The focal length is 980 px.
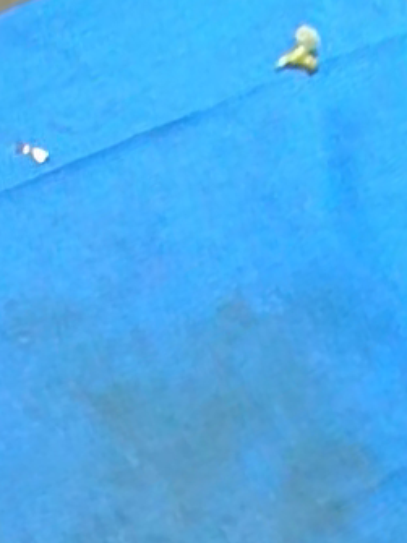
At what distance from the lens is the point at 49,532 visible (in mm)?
273

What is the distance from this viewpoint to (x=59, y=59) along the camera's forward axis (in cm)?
36.5

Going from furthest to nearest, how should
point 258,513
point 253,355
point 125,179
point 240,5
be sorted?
point 240,5
point 125,179
point 253,355
point 258,513

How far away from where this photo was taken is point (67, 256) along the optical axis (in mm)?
324

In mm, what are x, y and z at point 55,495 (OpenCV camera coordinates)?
(-42, 64, 279)

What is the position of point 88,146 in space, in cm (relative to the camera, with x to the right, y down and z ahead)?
(-4.1, -4.4, 34.7)

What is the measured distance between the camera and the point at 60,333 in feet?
1.011

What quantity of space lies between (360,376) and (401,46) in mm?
143

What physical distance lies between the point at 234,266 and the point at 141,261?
31 millimetres

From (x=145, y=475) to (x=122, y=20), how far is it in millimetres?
179

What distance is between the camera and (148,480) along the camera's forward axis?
0.935 ft

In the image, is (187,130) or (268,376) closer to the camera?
(268,376)

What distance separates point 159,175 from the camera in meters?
0.342

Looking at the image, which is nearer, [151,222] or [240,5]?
[151,222]

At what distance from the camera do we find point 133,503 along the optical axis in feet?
0.921

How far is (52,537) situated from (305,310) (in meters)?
0.107

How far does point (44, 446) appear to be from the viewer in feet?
0.939

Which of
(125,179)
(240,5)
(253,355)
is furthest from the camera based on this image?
(240,5)

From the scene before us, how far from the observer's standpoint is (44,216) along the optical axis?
0.330 metres

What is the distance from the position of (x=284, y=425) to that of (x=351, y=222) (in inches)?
3.17

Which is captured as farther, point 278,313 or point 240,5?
point 240,5

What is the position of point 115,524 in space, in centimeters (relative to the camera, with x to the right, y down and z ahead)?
(-2.5, 7.2, 27.7)
